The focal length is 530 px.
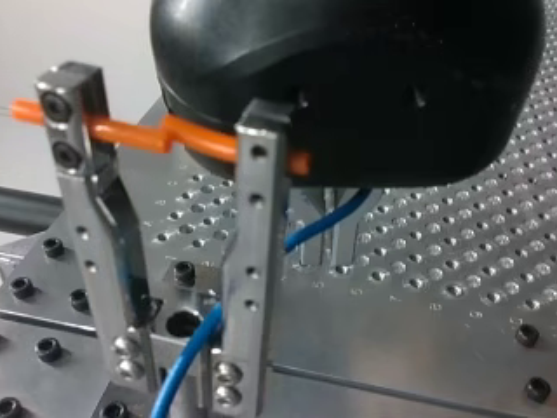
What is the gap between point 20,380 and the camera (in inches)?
8.78

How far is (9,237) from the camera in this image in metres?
1.299

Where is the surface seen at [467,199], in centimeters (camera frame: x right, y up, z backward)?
(12.3, 0.6, -34.3)

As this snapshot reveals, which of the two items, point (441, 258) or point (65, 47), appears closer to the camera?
point (441, 258)

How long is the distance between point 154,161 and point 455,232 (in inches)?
7.83

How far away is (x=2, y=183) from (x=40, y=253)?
52.81 inches

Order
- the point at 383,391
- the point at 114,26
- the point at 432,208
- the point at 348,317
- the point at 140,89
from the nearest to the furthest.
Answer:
the point at 383,391, the point at 348,317, the point at 432,208, the point at 114,26, the point at 140,89

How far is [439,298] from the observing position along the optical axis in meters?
0.273

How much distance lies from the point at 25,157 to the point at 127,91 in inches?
13.89

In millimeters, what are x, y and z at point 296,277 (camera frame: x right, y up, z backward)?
(10, -36, -279)

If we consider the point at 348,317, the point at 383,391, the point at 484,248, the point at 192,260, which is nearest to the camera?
the point at 383,391

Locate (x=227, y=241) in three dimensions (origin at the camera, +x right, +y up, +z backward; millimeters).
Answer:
(-29, -18, -299)

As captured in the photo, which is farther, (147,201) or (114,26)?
(114,26)

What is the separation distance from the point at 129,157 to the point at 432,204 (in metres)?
0.202

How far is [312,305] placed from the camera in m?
0.264

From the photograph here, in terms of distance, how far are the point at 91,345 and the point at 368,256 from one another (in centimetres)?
15.0

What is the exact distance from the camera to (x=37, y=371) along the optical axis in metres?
0.227

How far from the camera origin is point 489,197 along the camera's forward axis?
348mm

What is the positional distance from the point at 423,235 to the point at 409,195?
39 mm

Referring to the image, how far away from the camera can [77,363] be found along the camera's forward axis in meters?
0.231

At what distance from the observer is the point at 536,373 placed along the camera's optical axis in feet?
0.788

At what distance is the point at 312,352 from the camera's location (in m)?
0.242

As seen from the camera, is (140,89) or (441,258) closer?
(441,258)
